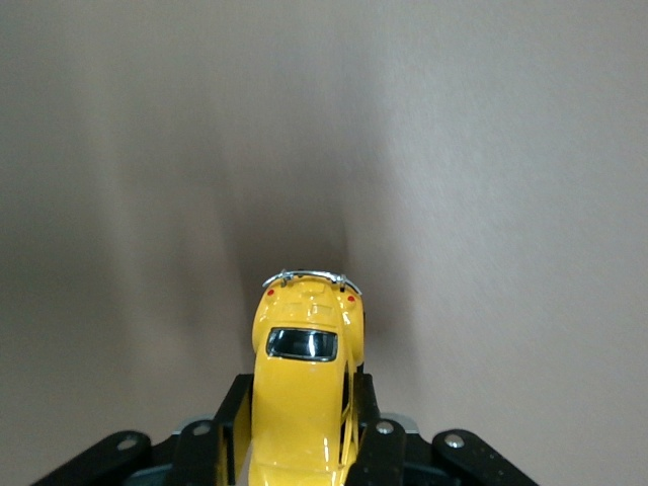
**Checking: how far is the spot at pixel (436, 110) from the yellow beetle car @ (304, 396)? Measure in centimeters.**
13 cm

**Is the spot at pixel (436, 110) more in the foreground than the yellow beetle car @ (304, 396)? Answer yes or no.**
no

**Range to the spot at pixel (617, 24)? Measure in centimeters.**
17 cm

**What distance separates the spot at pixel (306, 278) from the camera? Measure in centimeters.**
16 cm

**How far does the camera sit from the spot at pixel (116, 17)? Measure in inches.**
7 in

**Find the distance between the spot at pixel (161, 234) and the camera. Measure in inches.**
8 in

